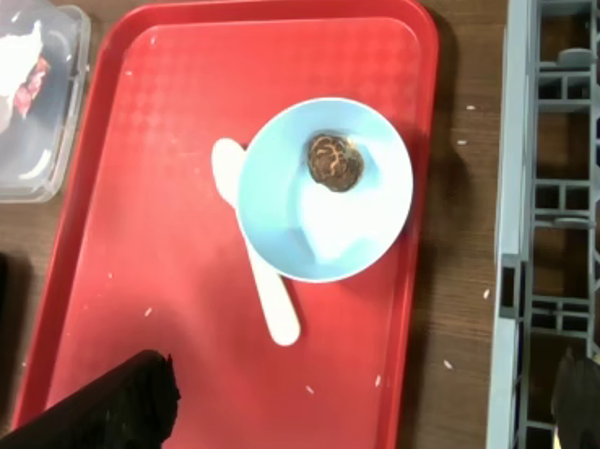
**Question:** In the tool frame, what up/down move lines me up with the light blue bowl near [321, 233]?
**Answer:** 0.12 m down

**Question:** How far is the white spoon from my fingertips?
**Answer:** 0.33 m

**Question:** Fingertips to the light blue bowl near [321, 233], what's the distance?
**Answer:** 0.28 m

